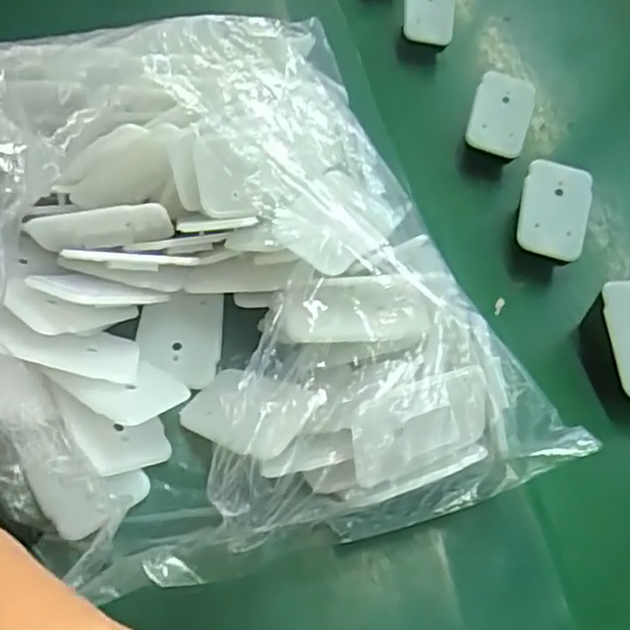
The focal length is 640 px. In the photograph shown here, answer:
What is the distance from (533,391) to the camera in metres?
0.289

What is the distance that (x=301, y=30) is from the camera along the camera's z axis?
379 mm

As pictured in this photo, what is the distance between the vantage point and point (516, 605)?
29.2cm

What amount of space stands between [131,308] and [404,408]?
155 millimetres

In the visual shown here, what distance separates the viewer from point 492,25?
53.5 centimetres

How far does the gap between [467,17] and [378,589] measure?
43.6cm

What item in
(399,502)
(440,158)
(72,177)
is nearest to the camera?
(399,502)

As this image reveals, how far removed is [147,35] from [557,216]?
26.3cm

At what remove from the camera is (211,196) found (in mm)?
324

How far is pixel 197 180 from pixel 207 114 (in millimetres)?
35

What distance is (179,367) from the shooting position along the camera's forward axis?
337 mm

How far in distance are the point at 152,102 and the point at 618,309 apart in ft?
0.904

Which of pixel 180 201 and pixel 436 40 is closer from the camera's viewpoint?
pixel 180 201

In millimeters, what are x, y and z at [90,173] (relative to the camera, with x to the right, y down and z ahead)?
(-115, -73, 327)

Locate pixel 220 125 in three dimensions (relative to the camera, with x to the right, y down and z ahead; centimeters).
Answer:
(-4.8, -9.6, 32.3)

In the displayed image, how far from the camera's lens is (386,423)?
0.894 feet

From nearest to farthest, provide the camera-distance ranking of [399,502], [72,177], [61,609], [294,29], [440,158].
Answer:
1. [61,609]
2. [399,502]
3. [72,177]
4. [294,29]
5. [440,158]

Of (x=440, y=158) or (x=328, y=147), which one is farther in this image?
(x=440, y=158)

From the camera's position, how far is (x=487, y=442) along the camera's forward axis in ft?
0.947

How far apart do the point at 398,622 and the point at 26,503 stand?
17.6 cm

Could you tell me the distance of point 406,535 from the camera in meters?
0.296

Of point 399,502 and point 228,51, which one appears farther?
point 228,51

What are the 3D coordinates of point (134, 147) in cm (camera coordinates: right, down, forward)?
(-8.8, -8.2, 31.2)
